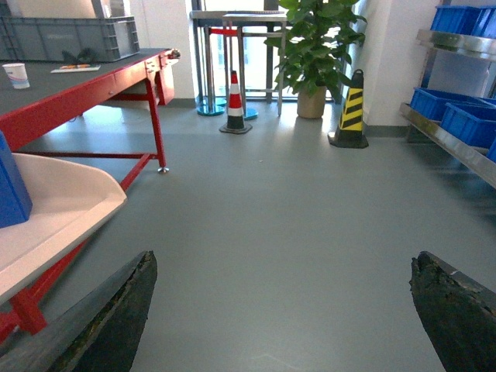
[request] What's the depth to the striped cone at pixel (234,106)? Roughly is fine. Reply in plain English.
[reply] About 2952 mm.
[request] What is the distance between the camera and the tray at pixel (54,216)? Roughly is fine. Reply in plain English.
[reply] 291 mm or so.
[request] Say which is nearer to the lens: the point at (52,50) or the point at (127,361). Reply in plain English.
[reply] It looks like the point at (127,361) is nearer.
[request] If you measured from the camera, would the point at (42,227) or the point at (161,61) be closer? Reply in plain English.
[reply] It's the point at (42,227).
[request] If I'm looking through this camera, how far away is the point at (129,57)? Roughly is fine. Reply in plain English.
[reply] Depth: 1910 mm.
[request] the camera and the point at (115,200) less than 600 mm apart? (yes/no)
[reply] Yes
